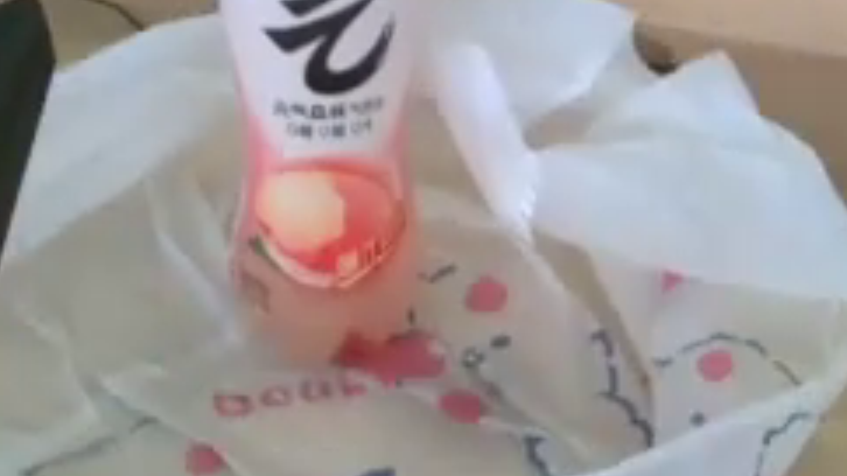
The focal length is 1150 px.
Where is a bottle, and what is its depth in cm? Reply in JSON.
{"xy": [327, 22], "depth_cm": 33.5}
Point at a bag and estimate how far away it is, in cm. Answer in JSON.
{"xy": [705, 250], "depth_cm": 35.6}
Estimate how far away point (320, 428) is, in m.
0.372
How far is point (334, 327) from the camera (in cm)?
39.2
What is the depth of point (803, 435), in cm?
32.4
